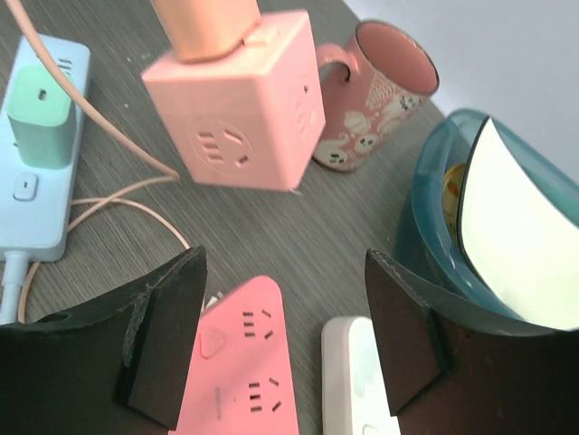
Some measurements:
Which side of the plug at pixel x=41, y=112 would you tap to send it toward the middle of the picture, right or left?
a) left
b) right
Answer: a
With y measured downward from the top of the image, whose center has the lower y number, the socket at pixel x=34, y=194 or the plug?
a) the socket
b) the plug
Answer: b
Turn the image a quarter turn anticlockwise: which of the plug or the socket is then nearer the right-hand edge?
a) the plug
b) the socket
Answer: b
